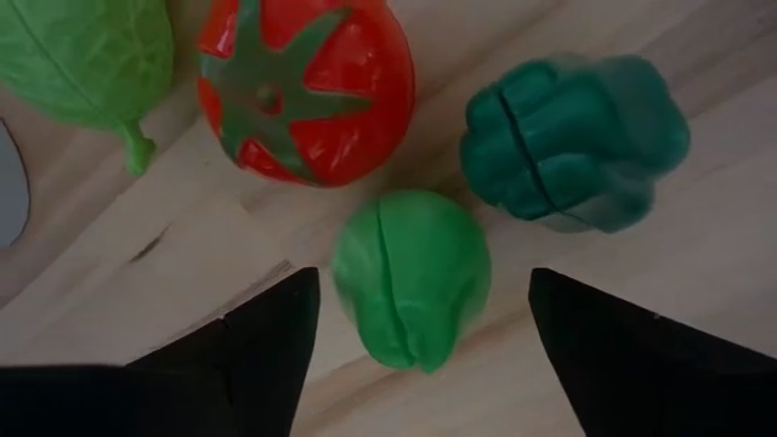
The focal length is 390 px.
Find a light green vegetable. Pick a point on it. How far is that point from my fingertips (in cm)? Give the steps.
Where the fingertips would meet: at (427, 290), depth ≈ 11.0 cm
Light green vegetable: at (413, 291), depth ≈ 9.3 cm
Forward = object depth - fingertip depth = 9.3 - 11.0 = -1.7 cm
Right of the fingertips ≈ -0.5 cm
Down from the fingertips ≈ -0.3 cm
Distance = √(forward² + right² + down²) = √((-1.7)² + (-0.5)² + (-0.3)²) = 1.8 cm
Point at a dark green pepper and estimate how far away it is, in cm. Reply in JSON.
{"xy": [571, 138], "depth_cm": 7.2}
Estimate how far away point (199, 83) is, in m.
0.091
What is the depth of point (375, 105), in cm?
8.6
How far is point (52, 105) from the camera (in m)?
0.101
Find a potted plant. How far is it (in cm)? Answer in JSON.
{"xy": [84, 55], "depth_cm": 9.4}
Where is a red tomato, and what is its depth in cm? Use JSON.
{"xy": [304, 90], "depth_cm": 8.2}
